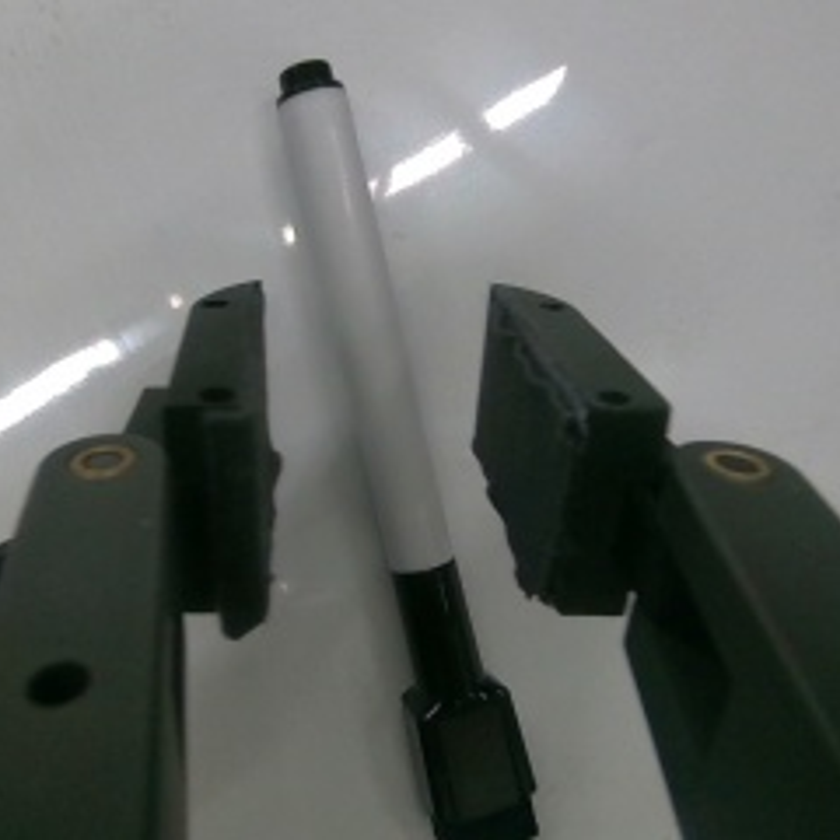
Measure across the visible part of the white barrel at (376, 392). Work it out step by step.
Real size ≈ 7.4 cm
Opposite edges: (304, 93), (420, 569)
Size in the image = √((420 − 304)² + (569 − 93)²) = 490 px
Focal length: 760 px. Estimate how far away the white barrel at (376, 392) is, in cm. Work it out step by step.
Depth = focal length × real size / size in the image = 760 × 7.4 / 490 = 11.5 cm
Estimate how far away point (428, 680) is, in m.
0.12
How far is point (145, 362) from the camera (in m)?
0.12
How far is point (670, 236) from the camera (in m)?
0.13
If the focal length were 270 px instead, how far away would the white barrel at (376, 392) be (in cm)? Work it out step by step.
Depth = focal length × real size / size in the image = 270 × 7.4 / 490 = 4.1 cm
